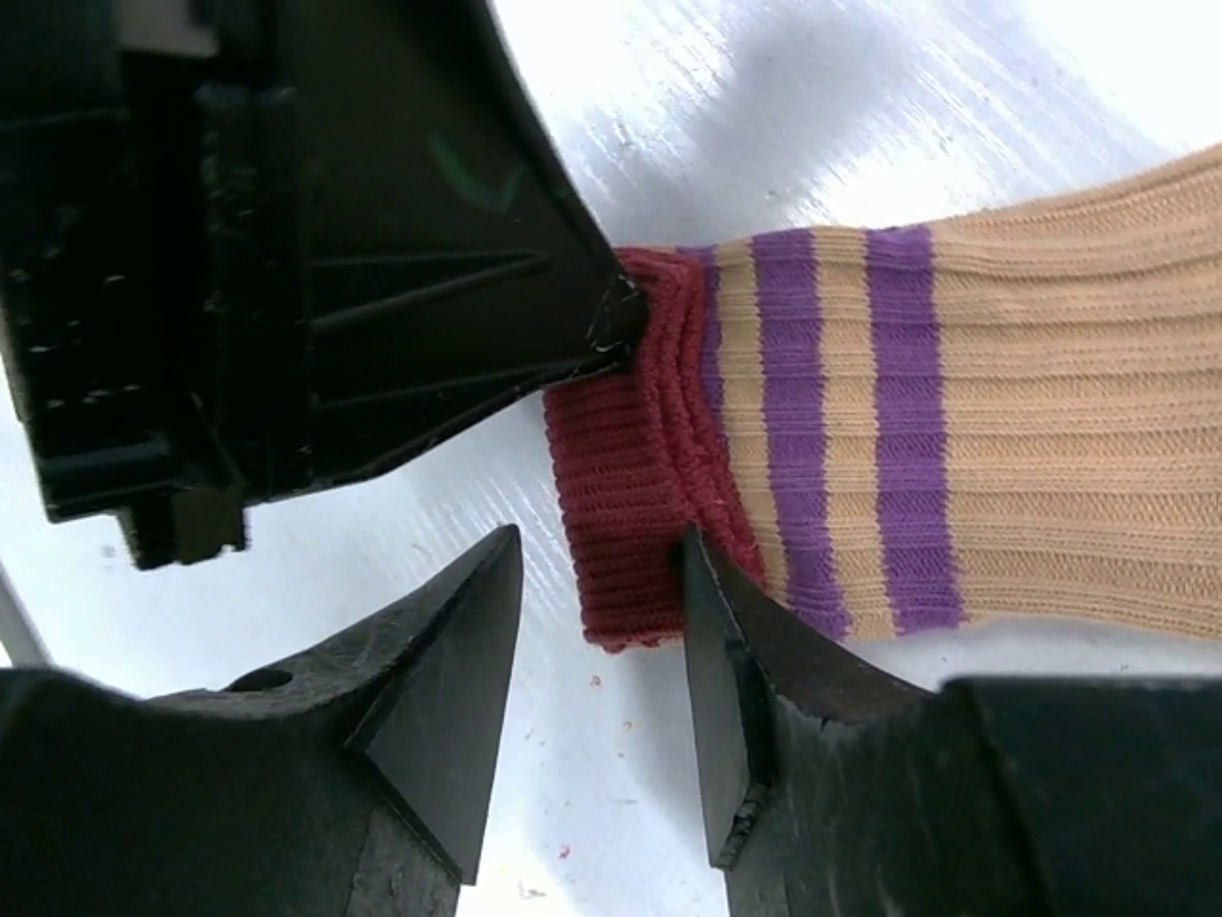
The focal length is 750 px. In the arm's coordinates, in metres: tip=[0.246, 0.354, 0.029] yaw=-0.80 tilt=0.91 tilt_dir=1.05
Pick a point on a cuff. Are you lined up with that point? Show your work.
Cuff: at (621, 516)
Where the gripper would land if lowered vertically: (612, 543)
Gap right in the image ≈ 0.002 m
Gap up in the image ≈ 0.005 m
Image right, in the arm's axes = (cos(yaw), sin(yaw)) = (cos(-0.80), sin(-0.80)) = (0.697, -0.717)
Image up, in the arm's axes = (-sin(yaw), cos(yaw)) = (0.717, 0.697)
Move = gap right × image right + gap up × image up = 0.002 × (0.697, -0.717) + 0.005 × (0.717, 0.697) = (0.005, 0.002) m
New position = tip + move = (0.246, 0.354) + (0.005, 0.002) = (0.251, 0.356) m
Length of the move = √(0.005² + 0.002²) = 0.005 m
Lined up (within 0.02 m)? 0.005 < 0.02, so yes
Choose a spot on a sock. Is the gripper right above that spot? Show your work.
Sock: at (1070, 421)
Where the gripper would land if lowered vertically: (612, 543)
Gap right in the image ≈ 0.085 m
Gap up in the image ≈ 0.025 m
Image right, in the arm's axes = (cos(yaw), sin(yaw)) = (cos(-0.80), sin(-0.80)) = (0.697, -0.717)
Image up, in the arm's axes = (-sin(yaw), cos(yaw)) = (0.717, 0.697)
Move = gap right × image right + gap up × image up = 0.085 × (0.697, -0.717) + 0.025 × (0.717, 0.697) = (0.077, -0.044) m
New position = tip + move = (0.246, 0.354) + (0.077, -0.044) = (0.323, 0.310) m
Length of the move = √(0.077² + (-0.044)²) = 0.089 m
Lined up (within 0.02 m)? 0.089 ≥ 0.02, so no
